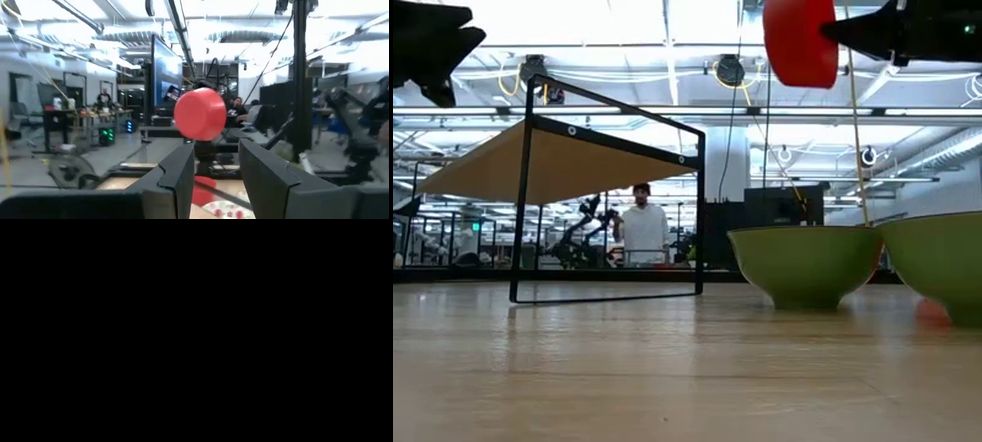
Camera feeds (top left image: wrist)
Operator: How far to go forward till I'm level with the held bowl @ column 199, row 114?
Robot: 12.2 in
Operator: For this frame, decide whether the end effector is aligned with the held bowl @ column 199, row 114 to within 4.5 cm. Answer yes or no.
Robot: No
